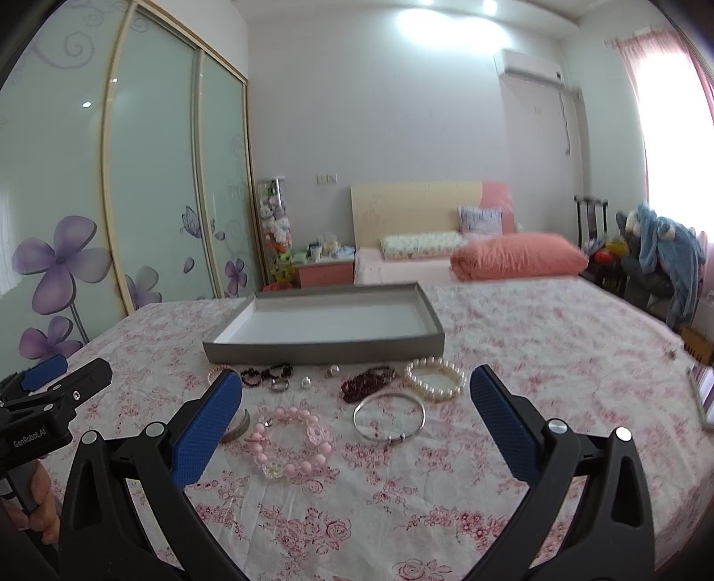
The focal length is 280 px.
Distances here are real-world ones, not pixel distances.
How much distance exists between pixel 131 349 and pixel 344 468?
1.522ft

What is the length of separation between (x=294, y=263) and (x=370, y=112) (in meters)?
1.483

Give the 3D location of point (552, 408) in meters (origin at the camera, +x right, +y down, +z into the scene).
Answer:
(0.197, 0.118, 0.206)

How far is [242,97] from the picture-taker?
190.5cm

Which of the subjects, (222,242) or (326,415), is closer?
(326,415)

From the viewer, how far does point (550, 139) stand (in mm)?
2008

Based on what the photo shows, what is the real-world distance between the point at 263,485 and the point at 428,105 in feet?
8.790

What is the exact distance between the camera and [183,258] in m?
1.339

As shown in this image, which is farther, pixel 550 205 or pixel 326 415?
pixel 550 205

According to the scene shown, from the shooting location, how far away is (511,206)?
2.181 m

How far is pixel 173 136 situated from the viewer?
114.2 cm

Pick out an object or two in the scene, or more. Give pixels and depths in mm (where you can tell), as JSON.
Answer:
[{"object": "black bead bracelet", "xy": [267, 373]}, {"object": "white pearl bracelet", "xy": [435, 380]}, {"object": "shallow grey tray", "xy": [321, 351], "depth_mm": 326}, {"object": "pink bead bracelet", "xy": [290, 447]}, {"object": "thin silver bangle", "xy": [388, 418]}, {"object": "dark red bead bracelet", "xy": [367, 381]}]

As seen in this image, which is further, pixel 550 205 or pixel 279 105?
pixel 550 205

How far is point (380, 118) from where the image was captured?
207.3cm

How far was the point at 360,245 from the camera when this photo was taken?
2353 mm

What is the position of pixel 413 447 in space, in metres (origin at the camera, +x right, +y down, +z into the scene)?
(0.048, 0.133, 0.204)

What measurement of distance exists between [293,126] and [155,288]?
182.6cm

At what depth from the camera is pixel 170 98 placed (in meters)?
1.019
